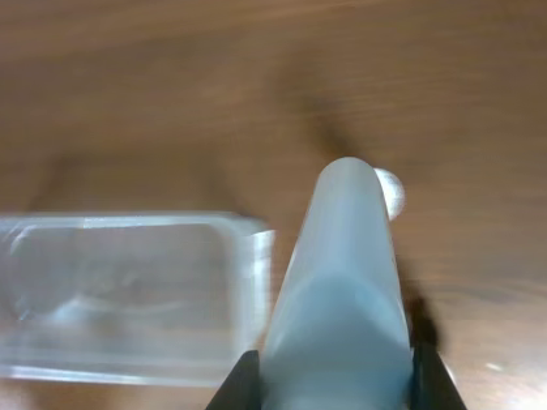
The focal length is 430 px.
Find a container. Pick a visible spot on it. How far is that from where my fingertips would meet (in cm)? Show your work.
Where the fingertips would meet: at (308, 374), depth ≈ 9.5 cm
Container: at (111, 298), depth ≈ 44.7 cm
Forward = object depth − fingertip depth = 44.7 − 9.5 = 35.2 cm
Right of the fingertips ≈ -21.0 cm
Down from the fingertips ≈ 4.9 cm
Total distance = √(forward² + right² + down²) = √(35.2² + (-21.0)² + 4.9²) = 41.3 cm
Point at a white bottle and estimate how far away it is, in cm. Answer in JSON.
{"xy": [334, 358], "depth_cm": 8.0}
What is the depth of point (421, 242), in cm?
38.3
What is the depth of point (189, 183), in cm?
42.2
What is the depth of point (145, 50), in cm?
42.3
